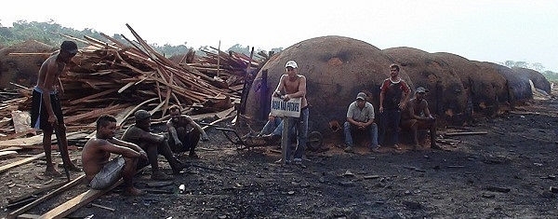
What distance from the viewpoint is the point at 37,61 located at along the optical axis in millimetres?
16922

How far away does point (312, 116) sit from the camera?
8.98 metres

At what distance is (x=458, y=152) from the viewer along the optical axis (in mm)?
9031

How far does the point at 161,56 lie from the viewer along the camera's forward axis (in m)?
12.7

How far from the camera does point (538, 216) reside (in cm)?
509

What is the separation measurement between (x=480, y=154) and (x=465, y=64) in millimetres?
6668

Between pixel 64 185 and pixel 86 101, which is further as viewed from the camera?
pixel 86 101

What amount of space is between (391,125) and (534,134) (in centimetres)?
522

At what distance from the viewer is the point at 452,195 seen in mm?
5922

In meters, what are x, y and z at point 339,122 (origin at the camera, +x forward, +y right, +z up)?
(8.96, 1.17, -0.25)

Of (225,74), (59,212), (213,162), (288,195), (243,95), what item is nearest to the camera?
(59,212)

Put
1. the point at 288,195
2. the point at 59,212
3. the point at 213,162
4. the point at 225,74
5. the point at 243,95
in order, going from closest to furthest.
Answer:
the point at 59,212
the point at 288,195
the point at 213,162
the point at 243,95
the point at 225,74

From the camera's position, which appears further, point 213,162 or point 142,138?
point 213,162

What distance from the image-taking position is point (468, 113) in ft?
42.2

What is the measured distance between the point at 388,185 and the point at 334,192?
0.84m

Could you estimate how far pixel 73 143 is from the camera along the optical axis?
8.62 metres

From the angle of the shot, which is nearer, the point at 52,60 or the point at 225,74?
the point at 52,60

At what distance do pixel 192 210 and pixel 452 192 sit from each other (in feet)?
10.9

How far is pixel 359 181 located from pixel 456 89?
6782mm

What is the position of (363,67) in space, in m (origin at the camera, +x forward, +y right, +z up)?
(9.34, 1.68, 0.84)

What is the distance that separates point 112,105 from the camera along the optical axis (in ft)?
36.6

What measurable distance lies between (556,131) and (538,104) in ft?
30.2

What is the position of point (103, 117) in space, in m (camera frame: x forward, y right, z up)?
(5.30, -1.99, -0.09)
